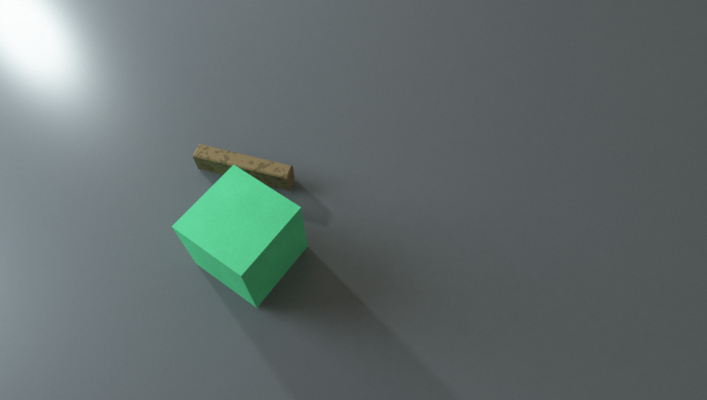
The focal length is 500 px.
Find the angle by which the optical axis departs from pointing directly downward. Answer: 31°
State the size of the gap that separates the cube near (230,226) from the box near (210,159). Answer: 1.6 cm
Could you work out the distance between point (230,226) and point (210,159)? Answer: 6.9 cm
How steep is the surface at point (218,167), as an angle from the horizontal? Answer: 90°
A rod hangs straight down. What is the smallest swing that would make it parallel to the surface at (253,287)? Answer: 0°
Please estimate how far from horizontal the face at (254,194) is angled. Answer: 0°
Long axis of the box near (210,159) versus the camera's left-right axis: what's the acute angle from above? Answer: 16°
